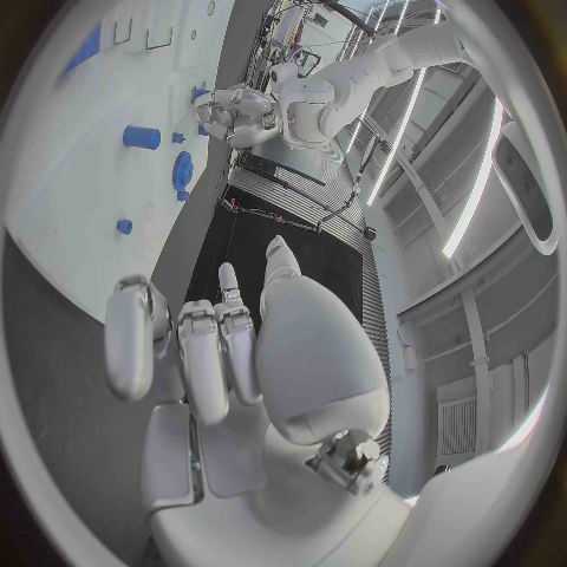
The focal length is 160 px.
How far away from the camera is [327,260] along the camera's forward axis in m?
1.200

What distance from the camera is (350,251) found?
1.334 meters

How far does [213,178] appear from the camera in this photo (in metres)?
0.526

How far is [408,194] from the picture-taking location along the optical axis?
2.314 m

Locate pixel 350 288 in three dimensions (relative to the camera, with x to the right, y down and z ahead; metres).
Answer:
(0.578, 0.041, 1.211)

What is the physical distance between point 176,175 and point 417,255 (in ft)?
10.095

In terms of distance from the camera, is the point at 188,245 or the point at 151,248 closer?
the point at 151,248

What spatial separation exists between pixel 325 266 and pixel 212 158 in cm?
96.5

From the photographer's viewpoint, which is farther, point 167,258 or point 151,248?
point 167,258

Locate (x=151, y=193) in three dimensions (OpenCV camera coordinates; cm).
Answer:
(-18.2, -10.3, 17.4)

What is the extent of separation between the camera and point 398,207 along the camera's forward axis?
2.495 meters

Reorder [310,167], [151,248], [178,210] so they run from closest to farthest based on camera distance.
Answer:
[151,248] → [178,210] → [310,167]

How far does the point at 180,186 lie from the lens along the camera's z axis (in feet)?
0.790

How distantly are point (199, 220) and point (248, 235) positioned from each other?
0.533 meters

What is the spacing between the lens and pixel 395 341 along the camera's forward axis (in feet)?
5.296

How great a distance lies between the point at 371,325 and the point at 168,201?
5.286 feet

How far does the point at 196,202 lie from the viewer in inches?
16.51

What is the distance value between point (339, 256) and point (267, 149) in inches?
35.33

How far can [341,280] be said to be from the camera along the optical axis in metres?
1.201

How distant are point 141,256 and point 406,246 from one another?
325.6 cm

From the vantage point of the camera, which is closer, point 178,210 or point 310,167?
point 178,210

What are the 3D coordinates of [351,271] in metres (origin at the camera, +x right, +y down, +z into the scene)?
(0.619, -0.077, 1.272)

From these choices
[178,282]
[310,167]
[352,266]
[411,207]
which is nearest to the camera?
[178,282]
